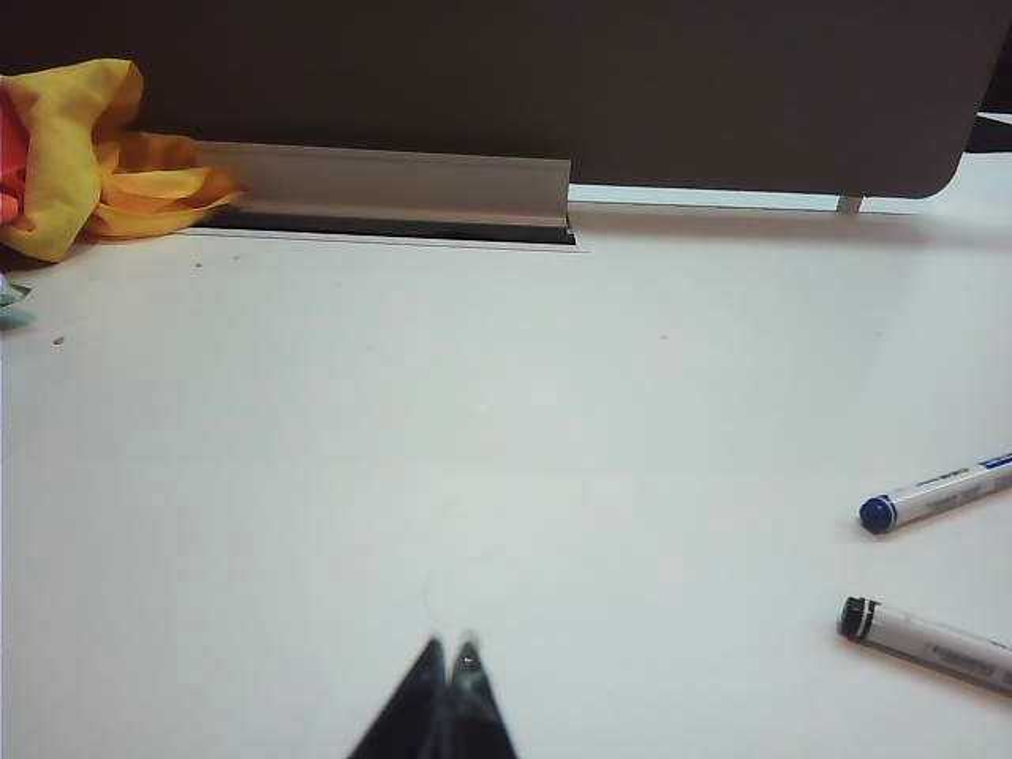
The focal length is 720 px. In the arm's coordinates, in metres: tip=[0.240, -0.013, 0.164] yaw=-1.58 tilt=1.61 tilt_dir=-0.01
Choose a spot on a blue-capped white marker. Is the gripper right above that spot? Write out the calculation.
Blue-capped white marker: pixel (954, 489)
Spot straight below the gripper: below the picture
Offset right in the picture: about 0.228 m
Offset up in the picture: about 0.231 m
Picture right, in the arm's axes = (cos(yaw), sin(yaw)) = (cos(-1.58), sin(-1.58)) = (-0.009, -1.000)
Picture up, in the arm's axes = (-sin(yaw), cos(yaw)) = (1.000, -0.009)
Move = offset right * picture right + offset up * picture up = 0.228 * (-0.009, -1.000) + 0.231 * (1.000, -0.009) = (0.229, -0.230) m
Target = tip + move = (0.240, -0.013) + (0.229, -0.230) = (0.469, -0.243) m
Distance to move = sqrt(0.229^2 + (-0.230)^2) = 0.325 m
Lined up (within 0.02 m)? 0.325 >= 0.02, so no
